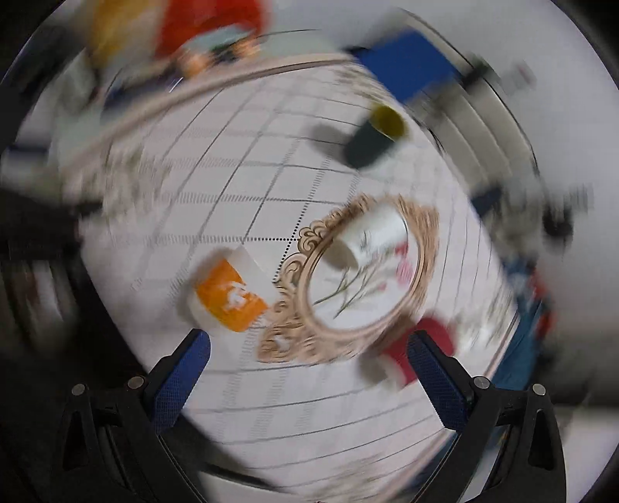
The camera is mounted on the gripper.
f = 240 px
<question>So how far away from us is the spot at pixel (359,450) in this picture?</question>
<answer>30.7 cm</answer>
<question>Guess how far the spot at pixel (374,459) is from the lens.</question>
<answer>31.3 cm</answer>
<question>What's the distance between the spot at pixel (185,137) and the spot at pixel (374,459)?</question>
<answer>62.4 cm</answer>
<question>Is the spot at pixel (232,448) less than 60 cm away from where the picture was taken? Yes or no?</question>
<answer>yes</answer>
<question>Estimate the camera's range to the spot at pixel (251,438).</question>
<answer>26.5 cm</answer>
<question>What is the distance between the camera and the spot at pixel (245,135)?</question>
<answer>31.6 cm</answer>
